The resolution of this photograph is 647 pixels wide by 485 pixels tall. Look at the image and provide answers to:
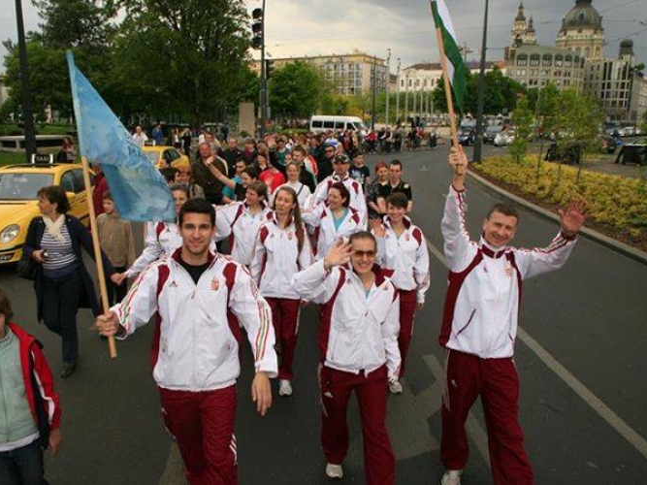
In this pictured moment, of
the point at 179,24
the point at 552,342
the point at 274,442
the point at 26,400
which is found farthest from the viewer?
the point at 179,24

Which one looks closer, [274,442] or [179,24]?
[274,442]

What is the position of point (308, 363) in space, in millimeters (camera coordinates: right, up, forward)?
(-150, -1244, 6034)

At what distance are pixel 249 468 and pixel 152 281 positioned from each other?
1.64 metres

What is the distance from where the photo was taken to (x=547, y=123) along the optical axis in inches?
792

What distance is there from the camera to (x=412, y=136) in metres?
46.6

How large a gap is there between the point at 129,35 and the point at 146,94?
18.5 meters

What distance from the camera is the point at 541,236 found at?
12.9m

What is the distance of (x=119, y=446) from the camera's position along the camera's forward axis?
4371 mm

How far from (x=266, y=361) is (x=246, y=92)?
7370 centimetres

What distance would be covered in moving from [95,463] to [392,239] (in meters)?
3.16

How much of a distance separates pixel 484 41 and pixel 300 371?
26838 millimetres

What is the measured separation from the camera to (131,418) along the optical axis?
4796 mm

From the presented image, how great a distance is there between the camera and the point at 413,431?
4664mm

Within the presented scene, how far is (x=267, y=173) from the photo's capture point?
9619 mm

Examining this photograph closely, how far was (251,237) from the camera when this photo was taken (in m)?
6.23

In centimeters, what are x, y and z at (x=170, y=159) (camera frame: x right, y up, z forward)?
(-397, 215, 1511)

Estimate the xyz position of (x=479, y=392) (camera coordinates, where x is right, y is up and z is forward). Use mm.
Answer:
(1015, -975, 3829)

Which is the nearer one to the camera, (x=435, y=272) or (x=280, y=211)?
(x=280, y=211)

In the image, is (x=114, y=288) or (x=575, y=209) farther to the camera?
(x=114, y=288)

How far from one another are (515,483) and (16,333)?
9.85 ft

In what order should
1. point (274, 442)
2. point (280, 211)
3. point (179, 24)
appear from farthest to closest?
point (179, 24) > point (280, 211) > point (274, 442)

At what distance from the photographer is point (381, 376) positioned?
12.4 ft
